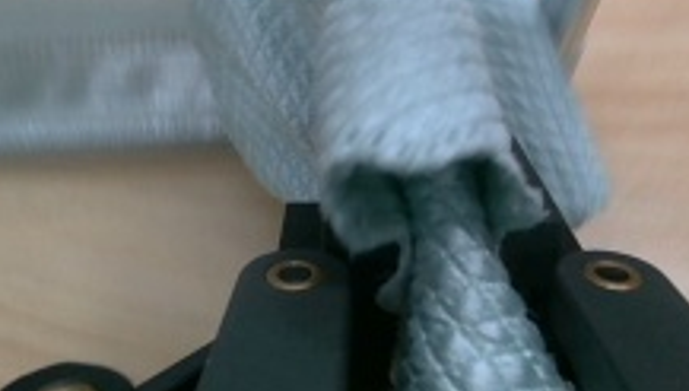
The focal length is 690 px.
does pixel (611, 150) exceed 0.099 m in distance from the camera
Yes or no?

Yes

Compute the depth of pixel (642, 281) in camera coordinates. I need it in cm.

Maybe 7.3 cm.

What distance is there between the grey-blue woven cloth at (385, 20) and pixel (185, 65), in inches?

That's roughly 3.1 in.

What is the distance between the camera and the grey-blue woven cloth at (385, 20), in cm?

Roughly 7.8 cm from the viewpoint.

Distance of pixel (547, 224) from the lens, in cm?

About 8.0 cm.

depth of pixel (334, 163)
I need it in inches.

The depth is 3.1 in.

